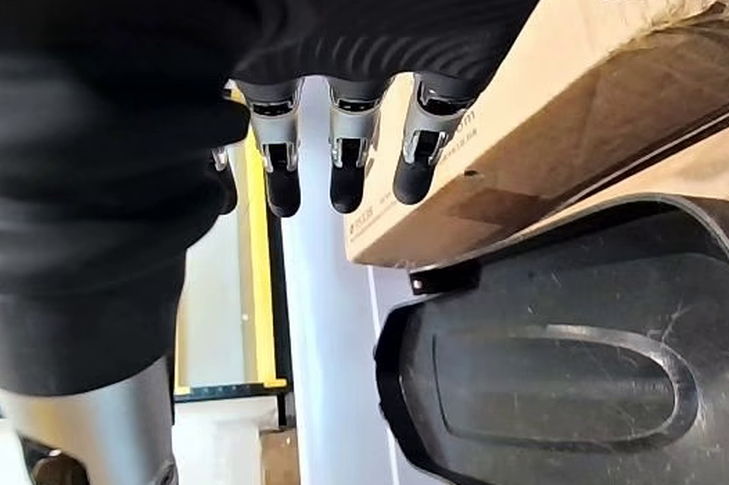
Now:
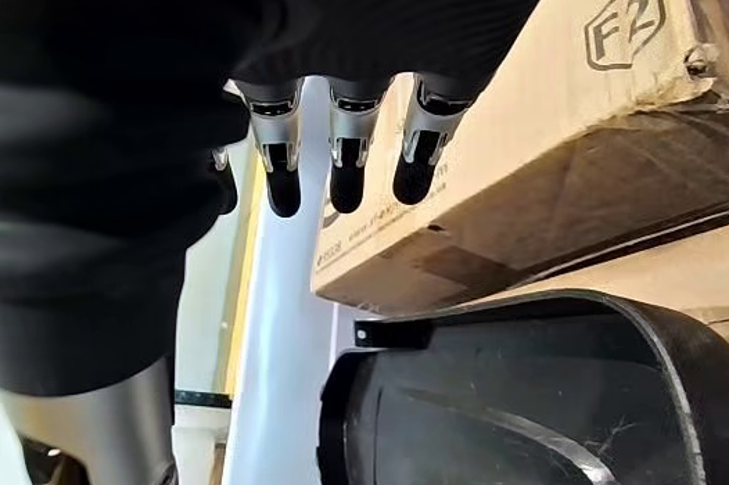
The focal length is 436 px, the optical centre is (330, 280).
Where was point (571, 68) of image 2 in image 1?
[585, 1]
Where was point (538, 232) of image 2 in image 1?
[567, 159]
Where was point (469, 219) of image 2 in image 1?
[502, 159]
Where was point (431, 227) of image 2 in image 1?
[467, 173]
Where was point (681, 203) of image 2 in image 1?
[698, 107]
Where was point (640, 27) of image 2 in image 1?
out of view
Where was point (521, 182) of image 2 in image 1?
[551, 114]
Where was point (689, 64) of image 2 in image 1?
out of view
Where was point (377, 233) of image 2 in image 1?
hidden
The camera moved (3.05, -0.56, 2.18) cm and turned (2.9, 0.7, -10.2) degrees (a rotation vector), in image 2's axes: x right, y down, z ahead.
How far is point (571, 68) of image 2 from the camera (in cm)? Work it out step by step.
Same point in image 1: (585, 1)
Lens distortion: small
Corrected for the turn = (585, 1) rotated by (-2.9, -0.7, 10.2) degrees = (613, 80)
Parallax in x = 613 - 571 = 42 px
Pixels from centre = 613 - 330 = 283 px
Depth = (focal length · move right - pixels from centre · move ahead) / parallax = (436 · 3.05 - 283 · 2.18) / 42 = (1329.8 - 616.94) / 42 = 712.86 / 42 = 17.0 cm
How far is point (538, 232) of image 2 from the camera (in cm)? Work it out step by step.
Same point in image 1: (567, 159)
Lens distortion: small
Corrected for the turn = (567, 159) rotated by (-2.9, -0.7, 10.2) degrees = (573, 225)
Parallax in x = 573 - 538 = 35 px
Pixels from centre = 573 - 330 = 243 px
Depth = (focal length · move right - pixels from centre · move ahead) / parallax = (436 · 3.05 - 243 · 2.18) / 35 = (1329.8 - 529.74) / 35 = 800.06 / 35 = 22.9 cm
